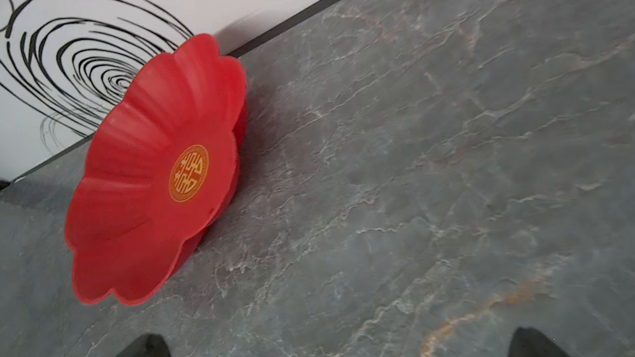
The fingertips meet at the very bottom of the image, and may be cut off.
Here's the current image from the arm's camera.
How far does the red fruit bowl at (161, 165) sit to either side of the jaws, in cm?
Answer: 21.1 cm left
How far ahead along the tool axis is the red fruit bowl from the TCP, in cm?
Answer: 30.3 cm
